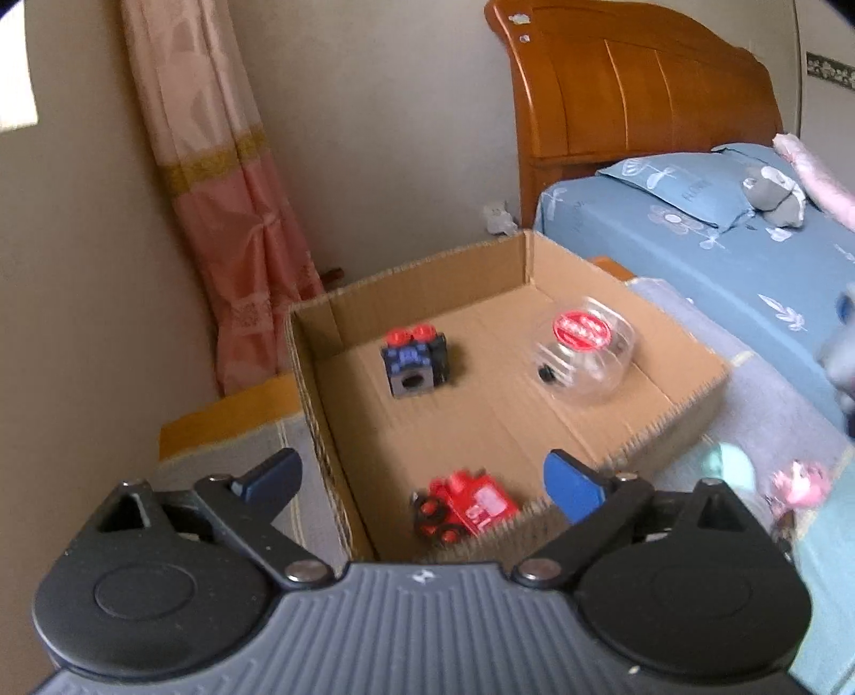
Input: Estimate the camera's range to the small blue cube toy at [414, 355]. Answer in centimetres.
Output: 29.9 centimetres.
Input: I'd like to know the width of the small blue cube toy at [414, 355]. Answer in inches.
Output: 1.9 inches.
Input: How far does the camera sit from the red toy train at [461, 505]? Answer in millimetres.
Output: 206 millimetres.
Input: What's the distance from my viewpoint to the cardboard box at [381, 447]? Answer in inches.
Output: 10.7 inches.
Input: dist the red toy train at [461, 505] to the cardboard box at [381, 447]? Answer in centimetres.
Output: 8.5 centimetres.
